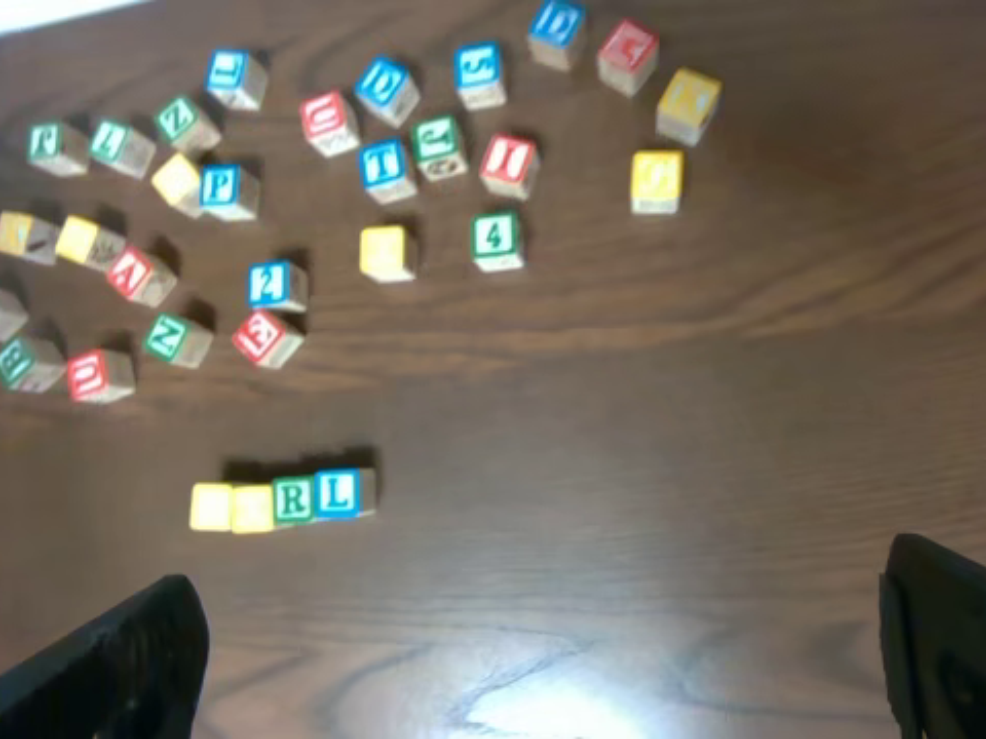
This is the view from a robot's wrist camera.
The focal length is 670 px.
Which side of the yellow block at pixel (210, 493) would you tap to send it away from the middle of the picture, right or left? right
Suppose someone exchanges the positions of the yellow block at pixel (210, 493) and the cube at pixel (689, 101); where would the cube at pixel (689, 101) sit relative to the yellow block at pixel (210, 493) in the photo, left or right? left
Compared with the cube at pixel (689, 101), does the yellow block at pixel (210, 493) have more room between it and the photo's bottom edge? no
